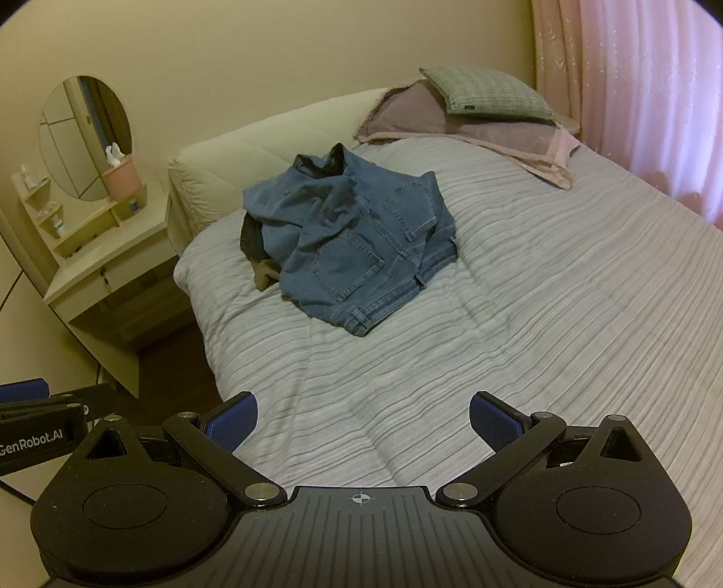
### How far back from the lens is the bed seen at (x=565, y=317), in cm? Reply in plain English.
The camera is 56.1 cm from the bed seen at (x=565, y=317).

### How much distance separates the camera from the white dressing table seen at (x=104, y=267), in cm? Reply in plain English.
The white dressing table seen at (x=104, y=267) sits about 94.2 cm away.

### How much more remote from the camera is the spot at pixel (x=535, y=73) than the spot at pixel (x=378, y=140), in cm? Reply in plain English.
By about 32.8 cm.

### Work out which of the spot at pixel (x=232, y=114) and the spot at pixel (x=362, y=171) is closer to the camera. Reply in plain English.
Should be the spot at pixel (x=362, y=171).

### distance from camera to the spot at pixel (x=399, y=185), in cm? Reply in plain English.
It's about 73.5 cm away.

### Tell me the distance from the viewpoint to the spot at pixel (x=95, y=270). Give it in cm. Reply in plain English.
Roughly 92.8 cm.

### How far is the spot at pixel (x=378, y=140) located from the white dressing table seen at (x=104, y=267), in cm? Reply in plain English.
Straight line: 109.2 cm.

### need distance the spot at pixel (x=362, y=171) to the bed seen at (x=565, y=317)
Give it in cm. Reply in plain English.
Around 53.4 cm, point to point.

